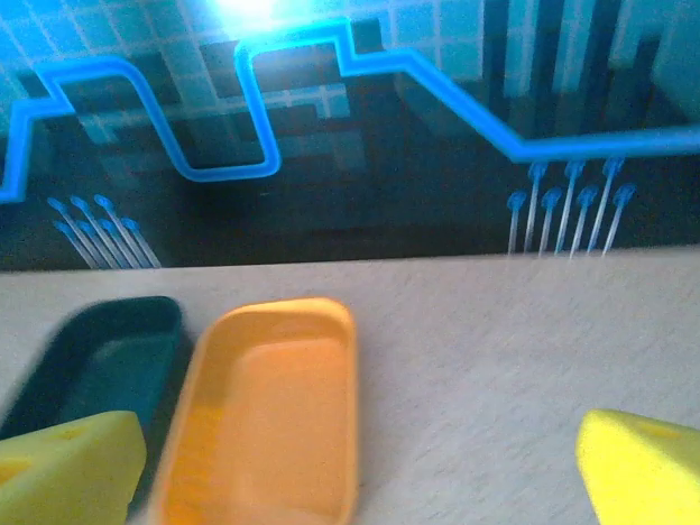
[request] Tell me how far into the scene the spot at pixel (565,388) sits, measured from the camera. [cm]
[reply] 41.3 cm
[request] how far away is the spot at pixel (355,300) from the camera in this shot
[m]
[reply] 0.538 m
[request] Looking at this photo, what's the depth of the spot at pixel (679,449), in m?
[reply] 0.069 m
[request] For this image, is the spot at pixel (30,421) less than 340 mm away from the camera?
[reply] no
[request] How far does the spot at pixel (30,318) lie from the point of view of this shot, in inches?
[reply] 24.5 in
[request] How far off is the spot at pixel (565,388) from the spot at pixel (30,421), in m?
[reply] 0.547 m
